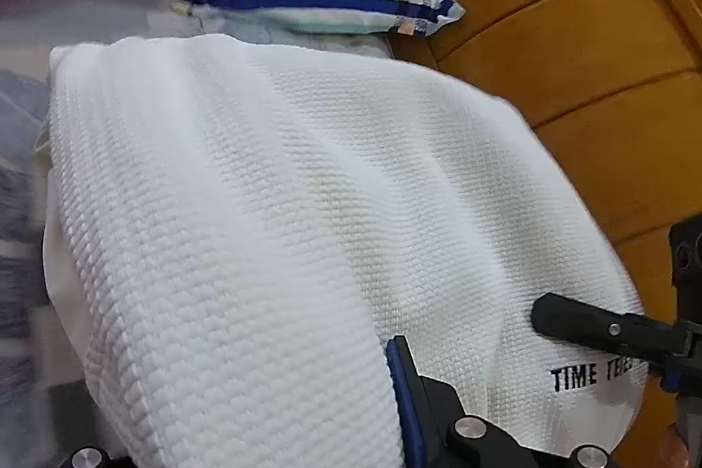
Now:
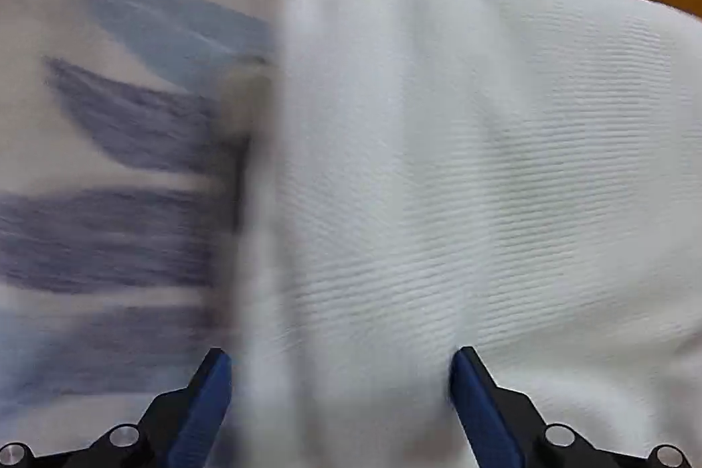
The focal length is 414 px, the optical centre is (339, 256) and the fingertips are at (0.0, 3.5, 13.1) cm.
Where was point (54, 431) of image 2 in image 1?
out of view
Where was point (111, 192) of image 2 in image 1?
out of view
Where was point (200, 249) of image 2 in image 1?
[25, 307]
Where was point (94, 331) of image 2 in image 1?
out of view
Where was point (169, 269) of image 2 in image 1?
[3, 324]
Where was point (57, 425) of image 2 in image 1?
out of view
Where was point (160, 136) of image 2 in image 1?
out of view
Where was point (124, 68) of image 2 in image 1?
out of view
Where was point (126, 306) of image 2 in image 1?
out of view
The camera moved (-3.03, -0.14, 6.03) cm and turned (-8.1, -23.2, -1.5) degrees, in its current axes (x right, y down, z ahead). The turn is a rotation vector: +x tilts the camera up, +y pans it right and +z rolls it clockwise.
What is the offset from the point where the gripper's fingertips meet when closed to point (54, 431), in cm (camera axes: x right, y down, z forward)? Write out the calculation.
Same point in image 1: out of view, so can't triangulate
Estimated depth ≈ 18.9 cm
Right of the camera ≈ -17.2 cm
Down from the camera ≈ 10.6 cm
Offset = (right, down, depth) - fingertips = (-17.2, 10.6, 18.9) - (0.0, 3.5, 13.1) = (-17.2, 7.1, 5.8) cm
Between the fingers? no
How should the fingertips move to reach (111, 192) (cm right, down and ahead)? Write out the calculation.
Same point in image 1: out of view, so can't triangulate
Estimated depth ≈ 22.8 cm
Right of the camera ≈ -14.3 cm
Down from the camera ≈ -4.0 cm
Offset = (right, down, depth) - fingertips = (-14.3, -4.0, 22.8) - (0.0, 3.5, 13.1) = (-14.3, -7.5, 9.7) cm
Between the fingers? no
